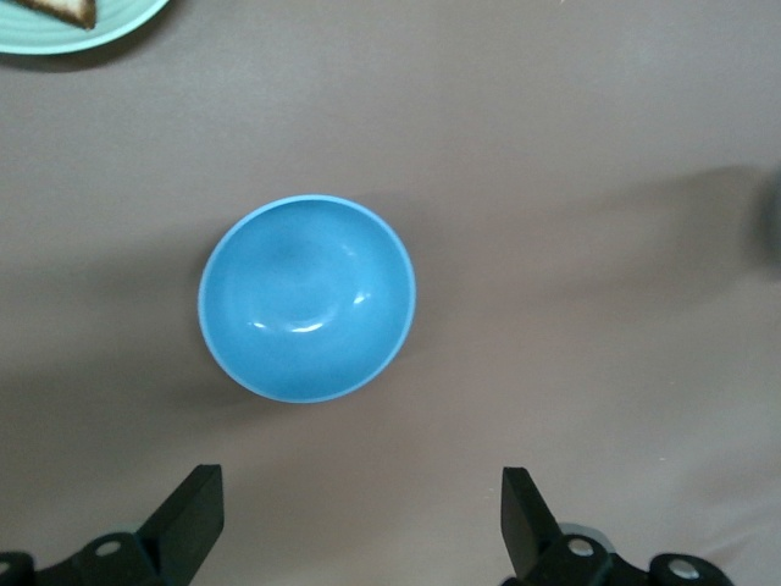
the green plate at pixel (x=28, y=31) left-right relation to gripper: Left
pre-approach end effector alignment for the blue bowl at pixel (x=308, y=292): Left by 5 cm, then up by 5 cm
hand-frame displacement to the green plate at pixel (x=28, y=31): Left by 18 cm, then up by 19 cm, then forward by 10 cm
